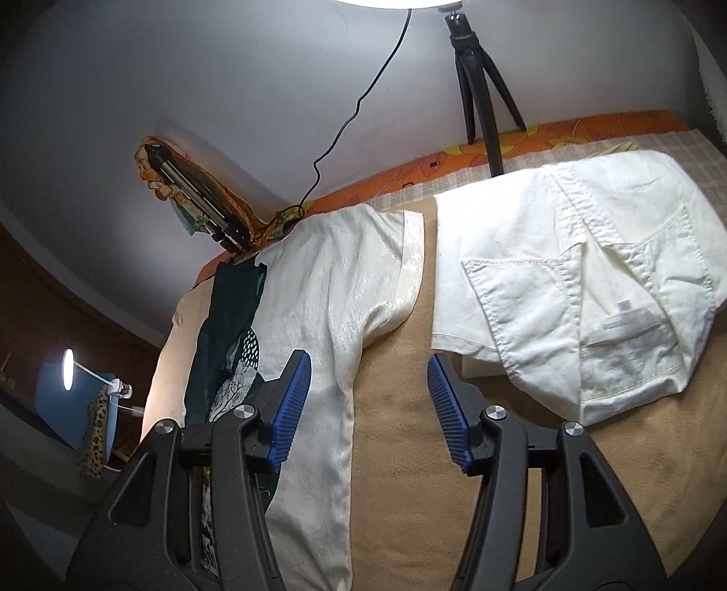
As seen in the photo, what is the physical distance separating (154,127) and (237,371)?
1.488 feet

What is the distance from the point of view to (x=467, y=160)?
0.338m

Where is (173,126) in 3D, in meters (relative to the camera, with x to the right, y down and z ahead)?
(-0.333, -0.293, 0.335)

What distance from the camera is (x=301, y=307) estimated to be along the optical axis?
313mm

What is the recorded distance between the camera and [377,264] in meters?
0.284

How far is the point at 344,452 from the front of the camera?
0.602ft

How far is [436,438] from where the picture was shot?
160mm

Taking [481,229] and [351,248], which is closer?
[481,229]

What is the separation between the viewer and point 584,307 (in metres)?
0.140

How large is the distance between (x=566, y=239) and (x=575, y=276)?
29 mm

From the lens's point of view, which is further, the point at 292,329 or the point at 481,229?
the point at 292,329

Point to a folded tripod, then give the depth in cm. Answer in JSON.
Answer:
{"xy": [196, 200], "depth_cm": 43.4}

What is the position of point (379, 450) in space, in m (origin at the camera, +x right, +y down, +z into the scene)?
(0.010, 0.107, 0.173)

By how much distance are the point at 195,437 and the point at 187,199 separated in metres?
0.511

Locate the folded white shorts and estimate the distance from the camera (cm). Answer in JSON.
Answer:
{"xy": [591, 282], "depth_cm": 14.4}

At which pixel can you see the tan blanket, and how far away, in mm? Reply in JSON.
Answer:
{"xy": [409, 455], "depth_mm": 161}

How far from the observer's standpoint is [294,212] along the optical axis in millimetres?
521

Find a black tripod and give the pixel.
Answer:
(482, 82)

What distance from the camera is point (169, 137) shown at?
0.353 m

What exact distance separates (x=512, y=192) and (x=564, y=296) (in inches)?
3.93

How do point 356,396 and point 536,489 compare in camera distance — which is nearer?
point 536,489

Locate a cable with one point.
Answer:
(360, 99)
